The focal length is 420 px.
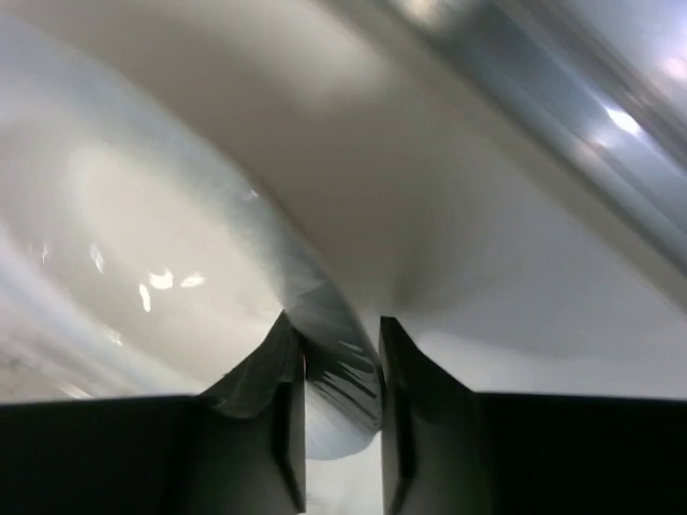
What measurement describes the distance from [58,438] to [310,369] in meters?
0.09

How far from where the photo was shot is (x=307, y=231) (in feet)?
0.43

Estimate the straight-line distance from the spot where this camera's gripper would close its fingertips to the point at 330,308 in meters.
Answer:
0.02

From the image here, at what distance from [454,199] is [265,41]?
0.06 m

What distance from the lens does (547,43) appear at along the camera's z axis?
0.267 ft

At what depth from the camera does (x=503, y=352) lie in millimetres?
144

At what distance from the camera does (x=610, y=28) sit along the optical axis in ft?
0.26

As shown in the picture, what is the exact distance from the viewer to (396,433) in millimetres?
84

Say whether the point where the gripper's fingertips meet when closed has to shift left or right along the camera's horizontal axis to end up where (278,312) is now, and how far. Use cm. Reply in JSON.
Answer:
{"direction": "left", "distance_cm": 2.3}

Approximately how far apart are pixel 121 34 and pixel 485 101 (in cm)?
9.1

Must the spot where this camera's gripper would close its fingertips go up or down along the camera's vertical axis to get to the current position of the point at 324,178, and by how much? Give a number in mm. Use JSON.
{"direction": "up", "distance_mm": 45}

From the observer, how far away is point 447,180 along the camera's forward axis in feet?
0.34

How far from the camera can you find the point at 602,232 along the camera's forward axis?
0.10 m

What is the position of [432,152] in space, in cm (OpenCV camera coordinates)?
(1.9, -2.6, 10.1)

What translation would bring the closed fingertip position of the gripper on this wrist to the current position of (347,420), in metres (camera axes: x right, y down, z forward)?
(0.001, 0.029, -0.012)

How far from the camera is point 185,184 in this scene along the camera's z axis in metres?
0.13

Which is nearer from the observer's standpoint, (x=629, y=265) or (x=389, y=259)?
(x=629, y=265)

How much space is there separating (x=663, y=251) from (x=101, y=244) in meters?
0.18

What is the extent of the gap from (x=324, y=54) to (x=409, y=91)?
2.1 centimetres

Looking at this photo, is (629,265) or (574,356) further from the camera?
(574,356)

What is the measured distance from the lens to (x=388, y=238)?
0.406 feet

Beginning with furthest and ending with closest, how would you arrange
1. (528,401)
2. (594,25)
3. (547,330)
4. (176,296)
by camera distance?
1. (176,296)
2. (547,330)
3. (594,25)
4. (528,401)

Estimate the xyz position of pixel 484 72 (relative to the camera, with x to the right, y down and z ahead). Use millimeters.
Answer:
(28, -40, 87)

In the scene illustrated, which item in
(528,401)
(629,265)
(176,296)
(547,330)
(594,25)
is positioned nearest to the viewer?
(528,401)

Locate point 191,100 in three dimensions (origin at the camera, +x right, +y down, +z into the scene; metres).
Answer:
(-0.042, -0.043, 0.112)

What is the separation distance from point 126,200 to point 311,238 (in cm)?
6.5

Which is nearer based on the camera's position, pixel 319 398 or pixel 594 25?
pixel 594 25
